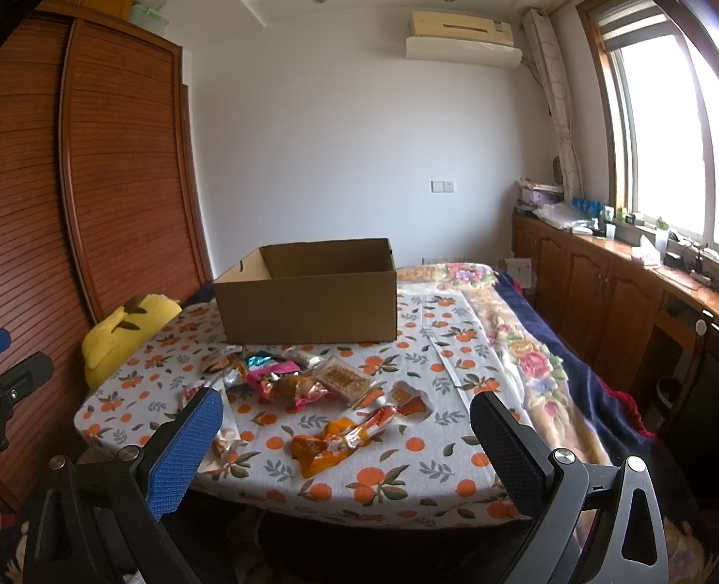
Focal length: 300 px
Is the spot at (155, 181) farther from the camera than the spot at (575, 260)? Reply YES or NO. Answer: NO.
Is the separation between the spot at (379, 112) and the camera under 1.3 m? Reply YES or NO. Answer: NO.
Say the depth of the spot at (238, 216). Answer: 2.25 m.
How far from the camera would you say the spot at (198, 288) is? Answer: 1.35 m.
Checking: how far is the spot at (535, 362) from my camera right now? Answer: 0.78 m.
